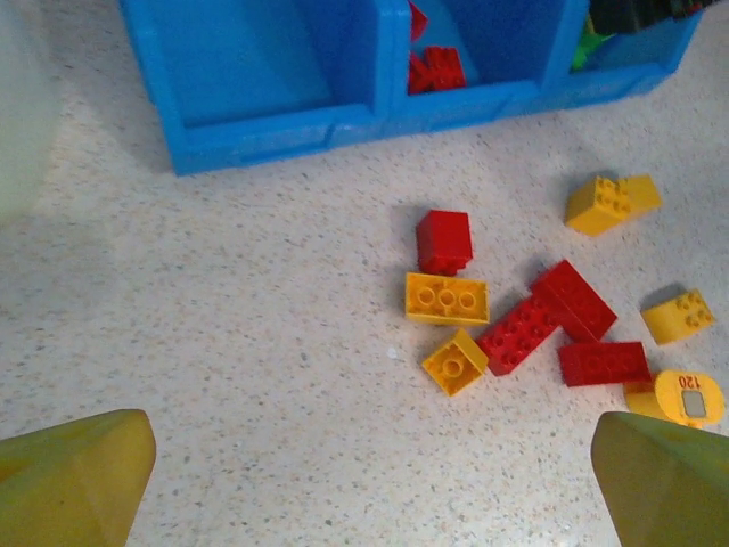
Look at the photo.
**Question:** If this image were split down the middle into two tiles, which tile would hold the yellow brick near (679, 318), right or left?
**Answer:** right

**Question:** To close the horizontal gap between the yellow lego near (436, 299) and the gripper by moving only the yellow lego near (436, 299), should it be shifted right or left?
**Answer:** left

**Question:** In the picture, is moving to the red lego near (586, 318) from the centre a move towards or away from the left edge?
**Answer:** away from

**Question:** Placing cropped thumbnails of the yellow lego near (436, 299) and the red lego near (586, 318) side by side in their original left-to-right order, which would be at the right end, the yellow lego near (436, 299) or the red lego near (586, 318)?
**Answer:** the red lego

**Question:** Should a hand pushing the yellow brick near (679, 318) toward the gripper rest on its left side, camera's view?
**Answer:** no

